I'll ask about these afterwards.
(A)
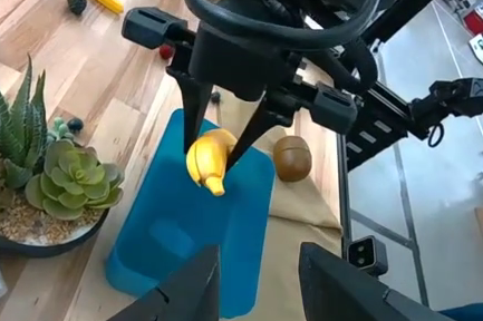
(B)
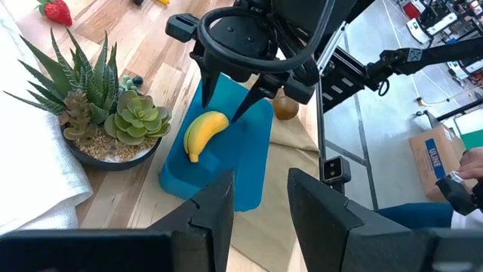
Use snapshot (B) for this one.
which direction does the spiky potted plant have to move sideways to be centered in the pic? right
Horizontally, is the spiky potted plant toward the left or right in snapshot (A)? left
